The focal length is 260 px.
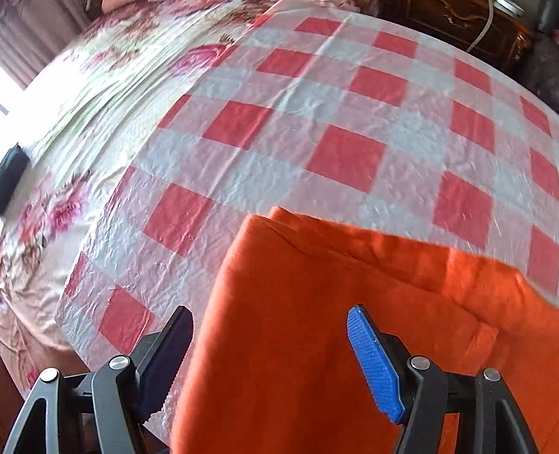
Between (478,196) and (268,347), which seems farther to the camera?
(478,196)

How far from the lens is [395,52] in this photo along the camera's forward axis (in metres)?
0.267

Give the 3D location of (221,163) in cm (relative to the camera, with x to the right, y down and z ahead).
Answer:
(-5.3, -6.0, 23.9)

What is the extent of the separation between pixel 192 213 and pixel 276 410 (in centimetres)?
17.4

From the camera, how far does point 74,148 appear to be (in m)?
0.499

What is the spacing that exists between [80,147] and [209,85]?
44.9 centimetres

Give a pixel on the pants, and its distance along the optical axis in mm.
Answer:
(312,366), 156 mm

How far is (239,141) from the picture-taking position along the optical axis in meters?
0.245

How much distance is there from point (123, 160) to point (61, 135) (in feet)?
1.196

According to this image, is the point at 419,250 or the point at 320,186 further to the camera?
the point at 320,186

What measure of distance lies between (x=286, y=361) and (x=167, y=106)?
20.61 inches

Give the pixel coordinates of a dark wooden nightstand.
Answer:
(454, 3)

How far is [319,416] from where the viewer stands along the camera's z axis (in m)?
0.145

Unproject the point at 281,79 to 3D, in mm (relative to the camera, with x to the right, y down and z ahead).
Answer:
(3, -169, 269)

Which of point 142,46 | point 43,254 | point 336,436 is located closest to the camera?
point 336,436

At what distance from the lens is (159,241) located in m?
0.223

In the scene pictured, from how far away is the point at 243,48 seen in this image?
0.307 metres

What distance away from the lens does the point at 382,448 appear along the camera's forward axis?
12.6cm

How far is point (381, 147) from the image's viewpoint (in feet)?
0.720
